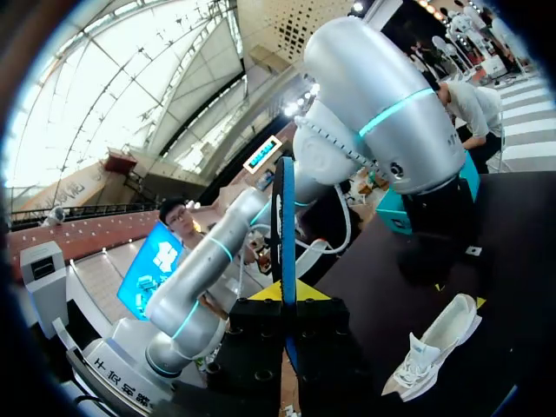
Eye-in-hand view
Q: Pixel column 381, row 259 and pixel column 208, row 166: how much farther off is the second one?
Options: 0.58m | 1.26m | 6.00m | 2.75m
A: 6.00m
Q: distance camera pixel column 192, row 179
Options: 16.93m | 6.38m | 10.40m | 3.92m
A: 6.38m
Q: Which lies at a shorter distance from the camera: pixel column 148, row 241 or pixel column 221, row 127?
Options: pixel column 221, row 127 | pixel column 148, row 241
A: pixel column 148, row 241
Q: Which one's further back, pixel column 155, row 238 or pixel column 204, row 103?
Options: pixel column 204, row 103 | pixel column 155, row 238
A: pixel column 204, row 103
Q: Based on this photo, what's the distance between pixel column 148, row 241 and pixel column 221, row 127?
Options: 3.03m | 12.70m | 1.48m | 6.21m
A: 6.21m
Q: Roughly how far is pixel column 155, row 238 from pixel column 192, row 179 in the actual scene?
Options: 22.53m | 3.14m | 6.06m | 11.68m
A: 6.06m
